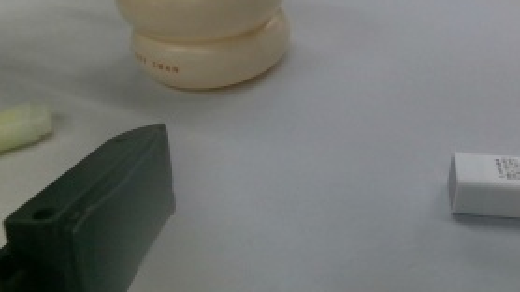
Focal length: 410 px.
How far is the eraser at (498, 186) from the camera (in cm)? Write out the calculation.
True span ≈ 2.4 cm
Edges: (497, 215), (500, 155)
Span in pixels = sqrt((500 - 497)^2 + (215 - 155)^2) = 60 px
Depth = focal length * true span / span in pixels = 410 * 2.4 / 60 = 16.4 cm
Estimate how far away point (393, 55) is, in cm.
27.8
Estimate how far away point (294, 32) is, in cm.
31.0
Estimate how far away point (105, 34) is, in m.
0.316
